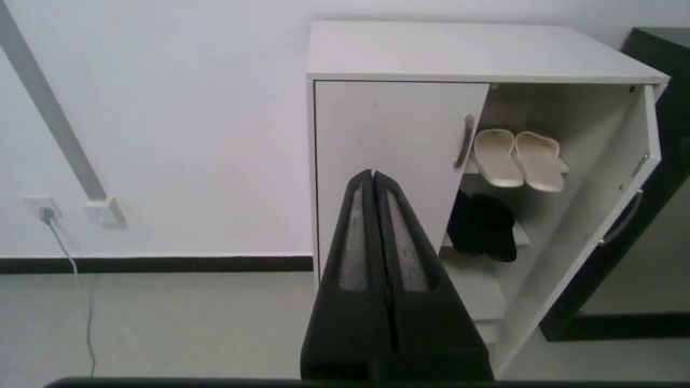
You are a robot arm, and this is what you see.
The range from the camera to the surface at (x=657, y=197) is 633 millimetres.
Going straight from the surface at (x=621, y=130) to the surface at (x=657, y=197) covers 202 millimetres.
The distance of the surface at (x=635, y=328) from the surface at (x=71, y=177) is about 1544 millimetres.
Along the camera's viewing axis, the surface at (x=606, y=49) is 565 millimetres out.
The distance separating the surface at (x=585, y=224) and the surface at (x=94, y=112) is roughly 995 millimetres.
From the viewpoint of this photo, the surface at (x=621, y=130) is 534 millimetres away.
The camera is separated from the surface at (x=635, y=328) by 980 millimetres.
Of the surface at (x=94, y=112) and the surface at (x=585, y=224), the one sitting further away is the surface at (x=94, y=112).
